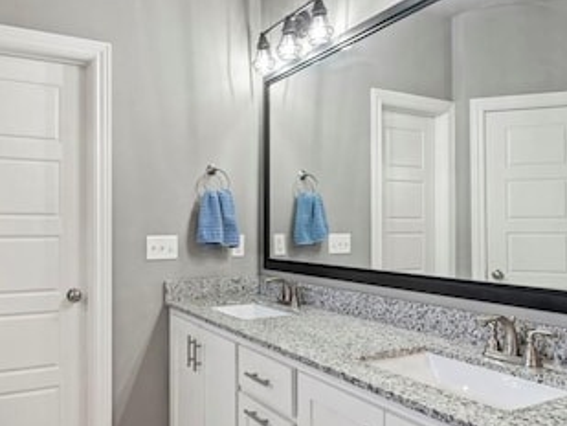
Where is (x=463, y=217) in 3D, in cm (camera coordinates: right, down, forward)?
(57, 2, 174)

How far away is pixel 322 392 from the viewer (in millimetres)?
1416

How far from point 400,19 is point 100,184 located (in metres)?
1.41

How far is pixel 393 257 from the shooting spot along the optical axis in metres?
1.99

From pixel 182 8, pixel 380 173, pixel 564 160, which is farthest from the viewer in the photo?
pixel 182 8

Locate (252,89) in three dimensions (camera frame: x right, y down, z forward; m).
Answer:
(-0.18, -0.66, 2.76)

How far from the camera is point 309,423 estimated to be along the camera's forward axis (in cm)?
147

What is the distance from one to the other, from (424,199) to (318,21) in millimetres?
949

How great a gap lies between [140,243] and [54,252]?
40cm

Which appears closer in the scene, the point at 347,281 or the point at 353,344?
the point at 353,344

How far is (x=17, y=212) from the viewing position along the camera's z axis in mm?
2151

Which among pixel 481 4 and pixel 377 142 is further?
pixel 377 142

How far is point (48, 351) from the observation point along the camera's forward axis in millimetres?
2214

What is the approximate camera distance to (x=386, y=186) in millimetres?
2056

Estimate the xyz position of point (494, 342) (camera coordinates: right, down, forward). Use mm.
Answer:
(580, 364, 1496)

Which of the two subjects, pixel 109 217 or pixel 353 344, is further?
pixel 109 217

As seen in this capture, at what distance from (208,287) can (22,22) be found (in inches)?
58.7

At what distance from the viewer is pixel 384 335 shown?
177 cm

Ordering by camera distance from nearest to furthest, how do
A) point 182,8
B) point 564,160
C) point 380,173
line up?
point 564,160
point 380,173
point 182,8

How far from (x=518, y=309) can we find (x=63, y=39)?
2086mm

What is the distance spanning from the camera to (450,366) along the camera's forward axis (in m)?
1.53

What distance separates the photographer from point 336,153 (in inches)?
90.7

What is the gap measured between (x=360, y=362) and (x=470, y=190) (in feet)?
2.23
